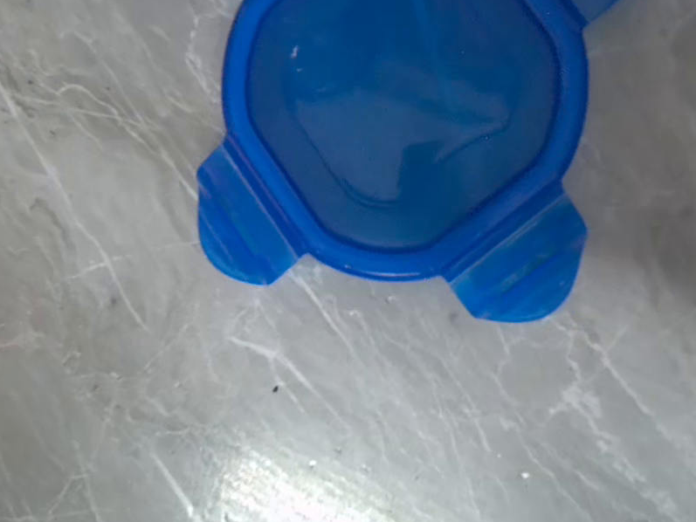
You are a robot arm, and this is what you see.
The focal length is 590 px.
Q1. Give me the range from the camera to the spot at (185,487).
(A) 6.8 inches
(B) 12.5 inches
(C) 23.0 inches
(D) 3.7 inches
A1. (A) 6.8 inches

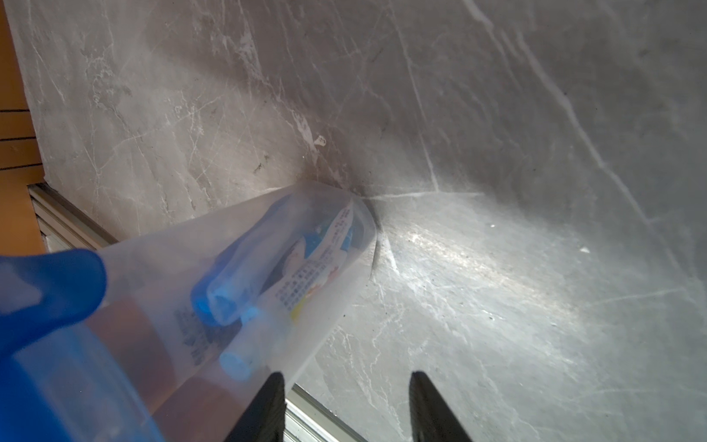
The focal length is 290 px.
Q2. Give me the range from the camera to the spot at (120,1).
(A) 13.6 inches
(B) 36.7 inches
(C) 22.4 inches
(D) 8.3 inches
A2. (D) 8.3 inches

